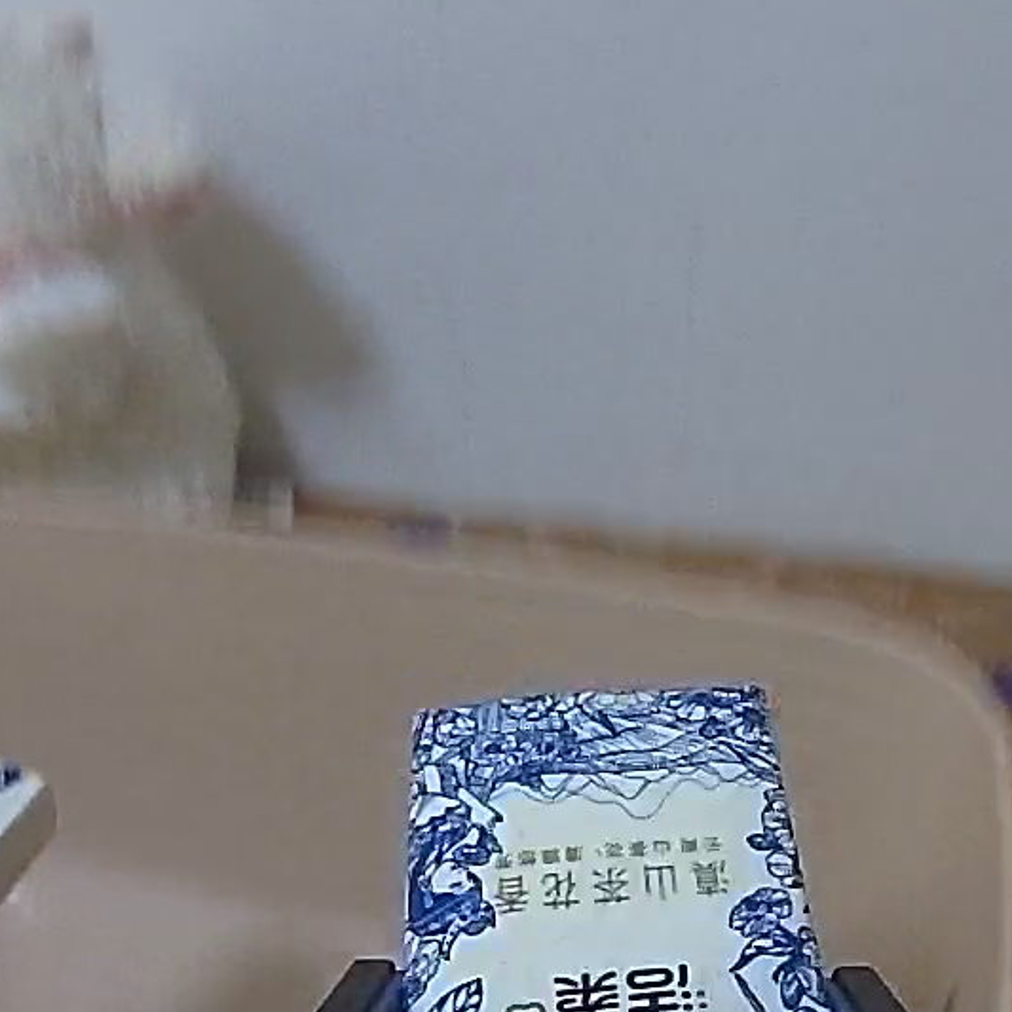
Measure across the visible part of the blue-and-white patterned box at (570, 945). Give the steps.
True span ≈ 4.1 cm
Opposite edges: (405, 951), (813, 937)
Apparent span = √((813 - 405)² + (951 - 937)²) = 408 px
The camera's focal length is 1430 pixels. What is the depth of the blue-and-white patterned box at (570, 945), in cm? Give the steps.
Distance = focal length × true span / apparent span = 1430 × 4.1 / 408 = 14.4 cm
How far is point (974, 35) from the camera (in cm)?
44.3
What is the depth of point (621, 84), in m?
0.483
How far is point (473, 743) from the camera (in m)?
0.160
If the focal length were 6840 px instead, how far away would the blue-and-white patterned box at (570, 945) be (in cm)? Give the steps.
Distance = focal length × true span / apparent span = 6840 × 4.1 / 408 = 68.7 cm
